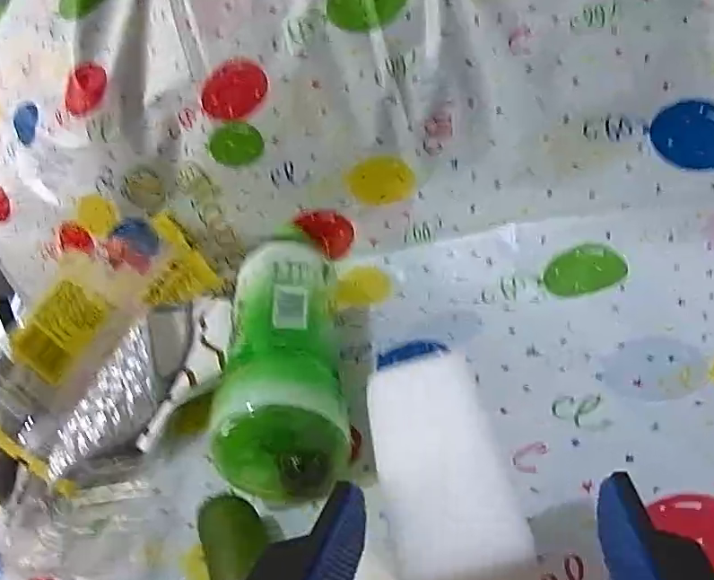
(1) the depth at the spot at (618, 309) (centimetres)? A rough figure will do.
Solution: Its depth is about 28 centimetres.
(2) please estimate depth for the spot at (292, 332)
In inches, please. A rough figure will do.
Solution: Approximately 11 inches.
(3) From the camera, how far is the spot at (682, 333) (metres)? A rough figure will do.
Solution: It's about 0.25 metres away.
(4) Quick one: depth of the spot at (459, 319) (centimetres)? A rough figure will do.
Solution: I'd estimate 33 centimetres.
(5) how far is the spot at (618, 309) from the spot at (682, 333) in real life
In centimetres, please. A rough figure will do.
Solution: Roughly 4 centimetres in a straight line.
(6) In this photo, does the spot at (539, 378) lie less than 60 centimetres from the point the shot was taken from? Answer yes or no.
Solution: yes
